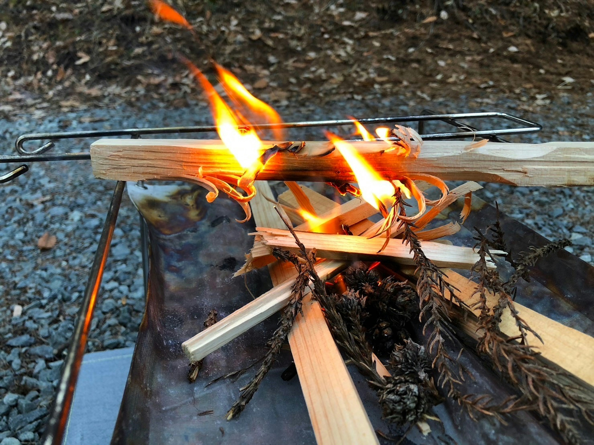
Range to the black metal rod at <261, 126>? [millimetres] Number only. 470
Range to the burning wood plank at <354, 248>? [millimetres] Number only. 385
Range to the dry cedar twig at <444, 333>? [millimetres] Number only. 347
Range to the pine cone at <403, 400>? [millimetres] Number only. 306
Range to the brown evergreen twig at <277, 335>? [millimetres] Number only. 340
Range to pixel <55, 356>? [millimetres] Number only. 571
